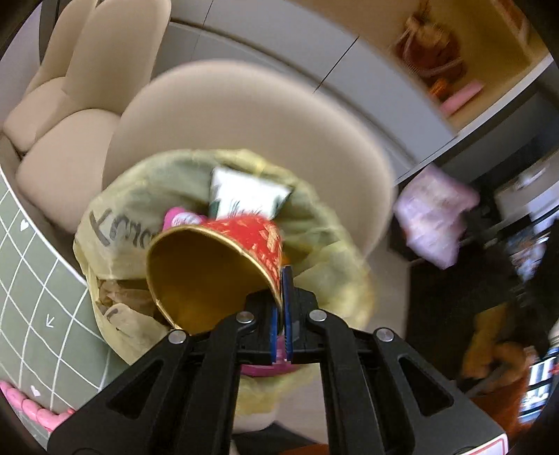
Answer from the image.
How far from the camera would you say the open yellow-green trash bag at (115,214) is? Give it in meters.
0.117 meters

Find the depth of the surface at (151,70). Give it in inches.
15.3 inches

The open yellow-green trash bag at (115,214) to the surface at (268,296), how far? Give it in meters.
0.116 meters

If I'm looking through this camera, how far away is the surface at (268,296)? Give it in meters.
0.098 meters

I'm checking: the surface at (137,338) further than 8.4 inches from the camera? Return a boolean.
False

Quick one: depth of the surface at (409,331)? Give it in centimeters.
128.3 centimeters

